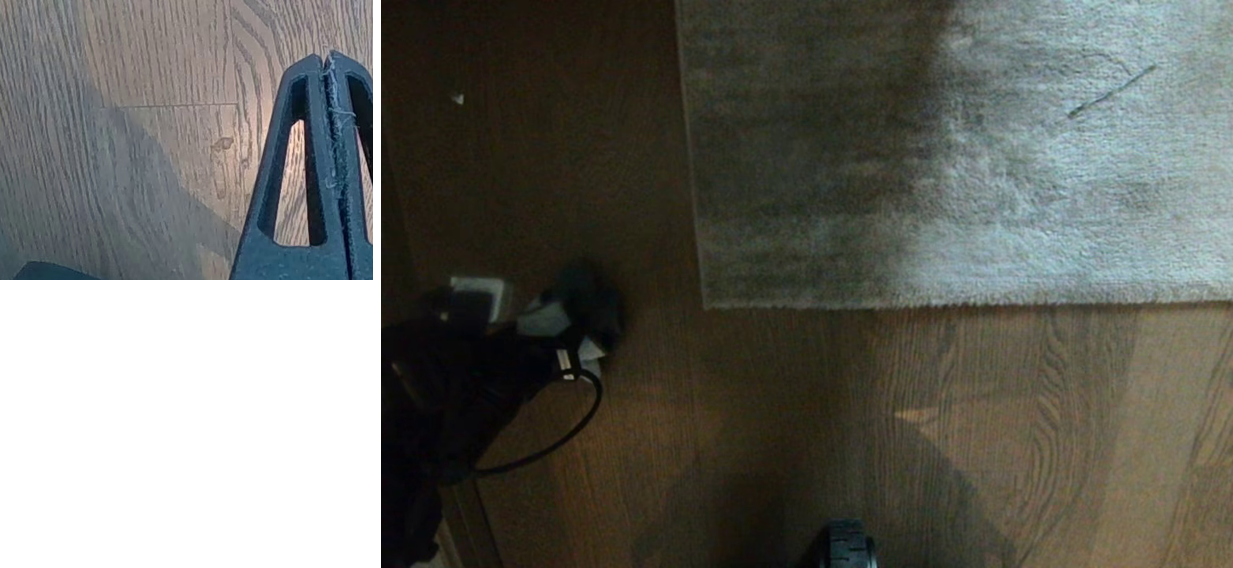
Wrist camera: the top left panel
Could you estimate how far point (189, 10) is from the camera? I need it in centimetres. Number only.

44.5

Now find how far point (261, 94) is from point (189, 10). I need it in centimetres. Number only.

9.3

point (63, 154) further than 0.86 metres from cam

No

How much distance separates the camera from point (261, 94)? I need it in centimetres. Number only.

46.8

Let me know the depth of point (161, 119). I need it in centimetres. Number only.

49.8

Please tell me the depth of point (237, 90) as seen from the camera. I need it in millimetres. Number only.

471

